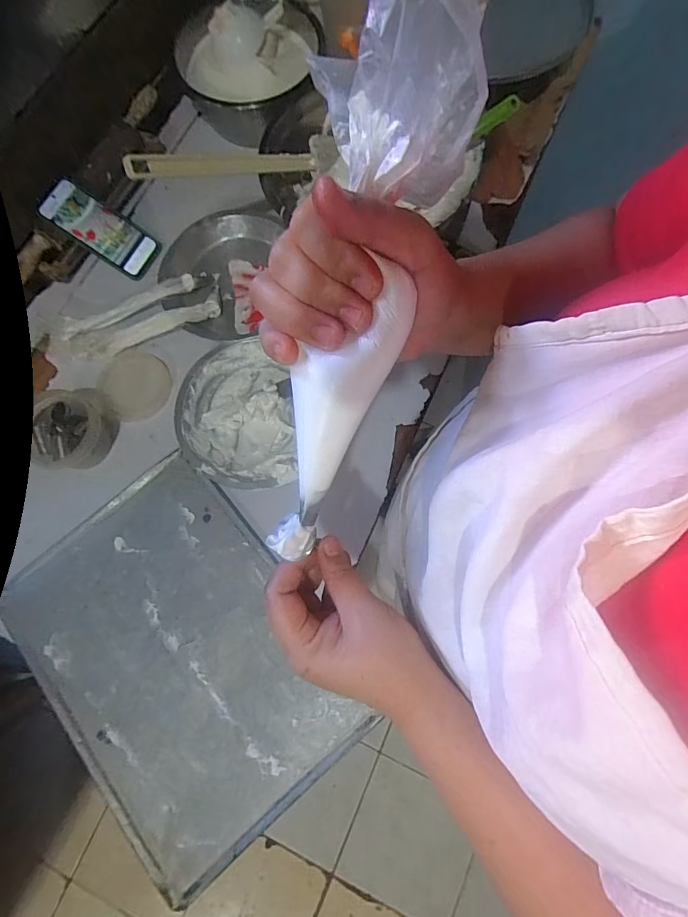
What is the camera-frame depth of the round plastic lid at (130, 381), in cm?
67.4
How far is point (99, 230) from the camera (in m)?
0.704
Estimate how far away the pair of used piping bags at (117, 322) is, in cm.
69.3
